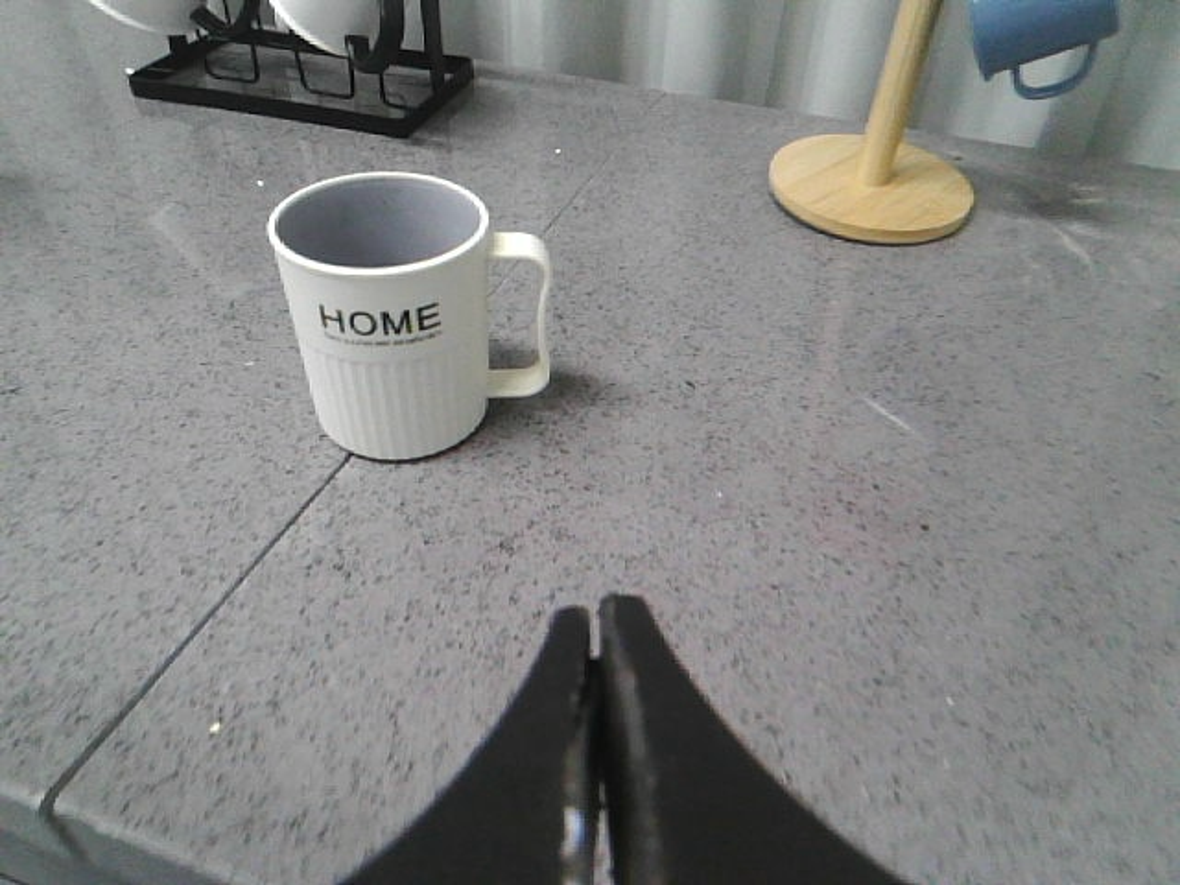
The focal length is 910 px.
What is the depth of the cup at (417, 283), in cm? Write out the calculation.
True size ≈ 11.4 cm
Edges: (388, 172), (460, 440)
Apparent size = √((460 − 388)² + (440 − 172)²) = 278 px
Depth = focal length × true size / apparent size = 910 × 11.4 / 278 = 37.3 cm
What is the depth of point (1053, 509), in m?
0.376
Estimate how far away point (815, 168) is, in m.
0.591
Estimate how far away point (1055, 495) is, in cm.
38.3
